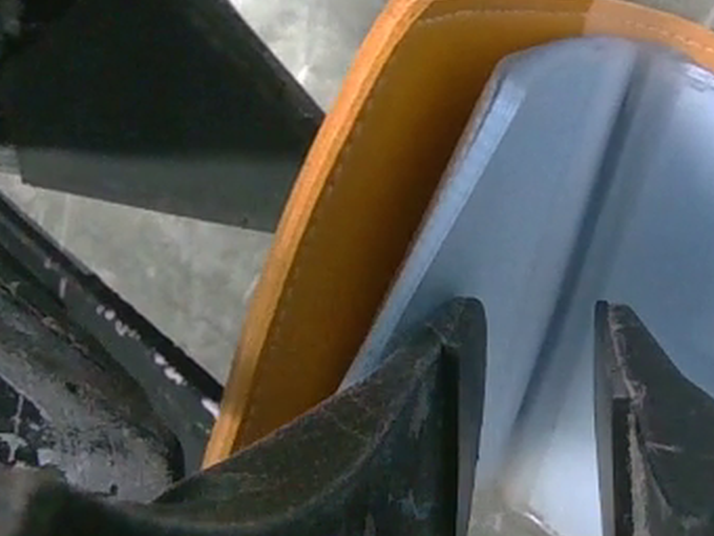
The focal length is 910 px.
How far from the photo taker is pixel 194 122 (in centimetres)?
16.4

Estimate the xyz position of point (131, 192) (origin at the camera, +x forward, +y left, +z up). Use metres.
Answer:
(0.176, 0.039, 0.014)

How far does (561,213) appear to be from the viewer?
0.488ft

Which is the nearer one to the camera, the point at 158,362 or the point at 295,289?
the point at 295,289

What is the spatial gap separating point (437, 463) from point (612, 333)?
0.031 m

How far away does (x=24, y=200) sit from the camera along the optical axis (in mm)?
375

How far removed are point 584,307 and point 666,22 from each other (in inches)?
2.07

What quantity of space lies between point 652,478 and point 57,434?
0.213ft

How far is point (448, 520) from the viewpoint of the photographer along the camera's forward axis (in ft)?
0.394

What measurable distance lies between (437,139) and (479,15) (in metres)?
0.019

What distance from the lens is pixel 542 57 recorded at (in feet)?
0.451

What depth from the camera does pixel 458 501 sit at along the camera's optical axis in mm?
133

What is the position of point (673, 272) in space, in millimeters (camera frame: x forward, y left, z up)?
(146, -53, -1)

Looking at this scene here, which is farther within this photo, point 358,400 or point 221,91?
point 221,91

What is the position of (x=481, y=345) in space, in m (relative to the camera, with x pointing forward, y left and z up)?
(0.149, -0.021, -0.013)

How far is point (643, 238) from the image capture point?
0.149 metres

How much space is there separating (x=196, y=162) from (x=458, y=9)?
0.201 ft

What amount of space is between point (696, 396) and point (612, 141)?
62 mm

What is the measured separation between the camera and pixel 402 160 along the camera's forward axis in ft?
0.434

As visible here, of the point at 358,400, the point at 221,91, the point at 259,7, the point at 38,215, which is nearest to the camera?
the point at 358,400

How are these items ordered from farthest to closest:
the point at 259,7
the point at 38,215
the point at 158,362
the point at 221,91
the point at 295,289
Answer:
1. the point at 38,215
2. the point at 158,362
3. the point at 259,7
4. the point at 221,91
5. the point at 295,289

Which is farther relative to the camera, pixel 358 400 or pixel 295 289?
pixel 295 289

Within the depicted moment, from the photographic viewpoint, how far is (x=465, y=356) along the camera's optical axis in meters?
0.137
